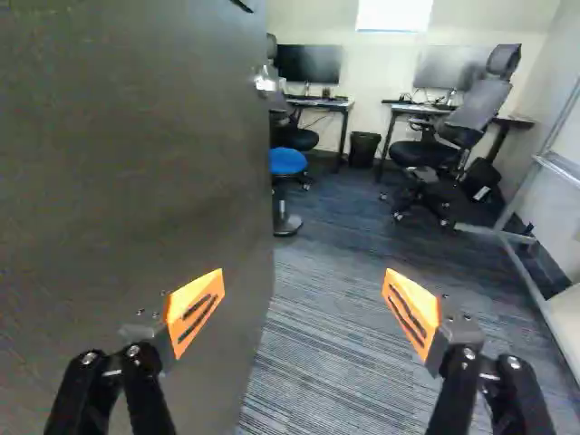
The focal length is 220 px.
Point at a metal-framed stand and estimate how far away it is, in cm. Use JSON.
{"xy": [517, 260], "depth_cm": 131.6}
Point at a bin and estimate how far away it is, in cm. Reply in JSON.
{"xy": [363, 149], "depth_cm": 268.9}
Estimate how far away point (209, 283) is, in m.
0.170
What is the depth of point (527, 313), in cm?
112.6
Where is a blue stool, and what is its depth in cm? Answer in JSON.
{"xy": [287, 161], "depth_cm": 132.2}
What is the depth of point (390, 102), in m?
2.403
